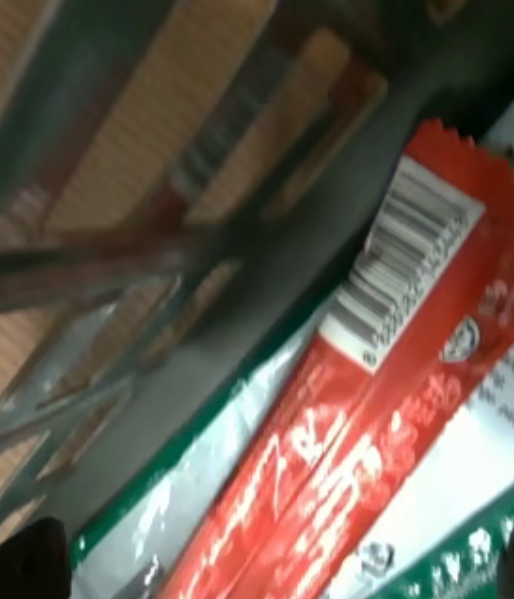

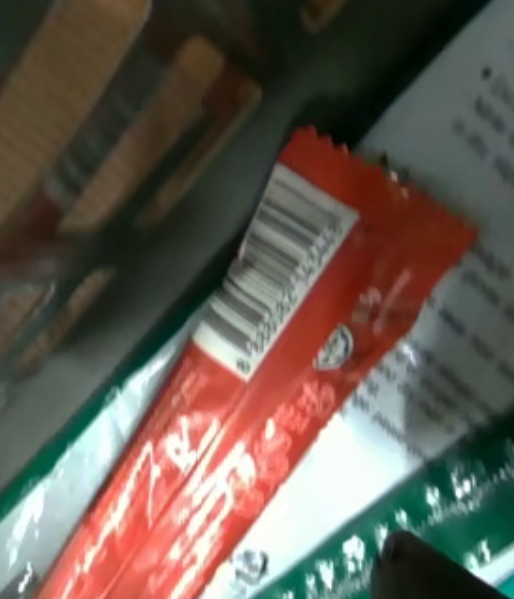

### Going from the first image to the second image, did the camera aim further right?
Yes.

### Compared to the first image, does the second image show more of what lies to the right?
Yes.

